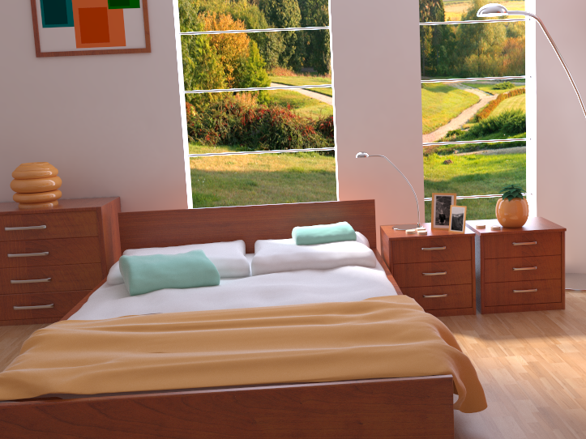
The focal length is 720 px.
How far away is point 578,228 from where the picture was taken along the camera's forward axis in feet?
14.1

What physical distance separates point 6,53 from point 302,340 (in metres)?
2.73

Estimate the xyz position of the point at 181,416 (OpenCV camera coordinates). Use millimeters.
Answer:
(-324, 574, 2129)

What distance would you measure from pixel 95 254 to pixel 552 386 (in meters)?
2.41

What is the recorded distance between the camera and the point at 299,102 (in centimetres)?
624

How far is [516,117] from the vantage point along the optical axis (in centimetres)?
597

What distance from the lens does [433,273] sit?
11.8ft

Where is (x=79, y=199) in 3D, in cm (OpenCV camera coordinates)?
(-123, -12, 422)

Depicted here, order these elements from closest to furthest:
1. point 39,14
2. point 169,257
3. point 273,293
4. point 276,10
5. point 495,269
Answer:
point 273,293
point 169,257
point 495,269
point 39,14
point 276,10

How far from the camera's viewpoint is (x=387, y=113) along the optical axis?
4184 mm

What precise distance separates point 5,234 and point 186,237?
0.94 metres

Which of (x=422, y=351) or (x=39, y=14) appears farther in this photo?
(x=39, y=14)

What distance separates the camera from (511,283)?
363 centimetres

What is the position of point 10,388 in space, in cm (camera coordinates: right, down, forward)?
(-85, 51, 222)

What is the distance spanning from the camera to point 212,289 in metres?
3.19

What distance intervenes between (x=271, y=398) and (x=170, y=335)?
21.7 inches

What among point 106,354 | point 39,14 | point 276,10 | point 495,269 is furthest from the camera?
point 276,10

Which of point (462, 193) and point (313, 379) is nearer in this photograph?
point (313, 379)

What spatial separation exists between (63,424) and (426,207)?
181 inches

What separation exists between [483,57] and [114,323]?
14.2 ft

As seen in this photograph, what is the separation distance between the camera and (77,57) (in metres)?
4.14

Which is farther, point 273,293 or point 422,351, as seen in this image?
point 273,293

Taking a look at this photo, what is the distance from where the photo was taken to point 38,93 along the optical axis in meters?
4.17
